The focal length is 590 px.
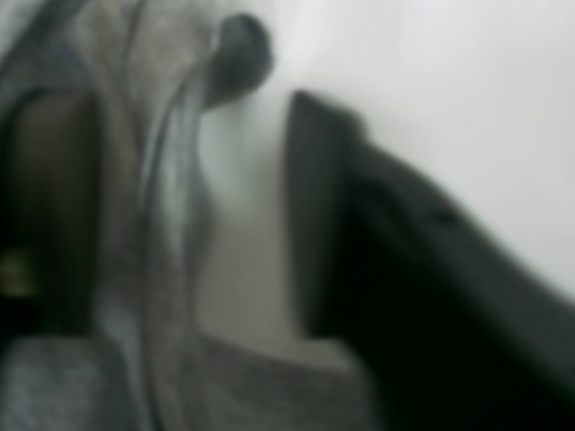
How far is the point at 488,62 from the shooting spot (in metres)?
0.137

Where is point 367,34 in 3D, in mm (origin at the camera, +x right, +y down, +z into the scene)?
(19, -44, 142)

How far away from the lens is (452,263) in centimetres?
7.4

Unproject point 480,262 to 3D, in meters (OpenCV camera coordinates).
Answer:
(0.022, 0.005, 0.075)

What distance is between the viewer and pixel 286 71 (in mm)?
143

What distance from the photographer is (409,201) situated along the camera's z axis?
0.085 meters

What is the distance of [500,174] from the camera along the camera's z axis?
0.135m

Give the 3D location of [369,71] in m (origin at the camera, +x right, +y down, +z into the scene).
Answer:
(0.019, -0.034, 0.142)

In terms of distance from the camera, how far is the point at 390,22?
0.141 metres

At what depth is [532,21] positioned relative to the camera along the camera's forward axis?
0.135 m

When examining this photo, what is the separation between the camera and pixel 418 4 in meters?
0.140

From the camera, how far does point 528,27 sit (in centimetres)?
13.6
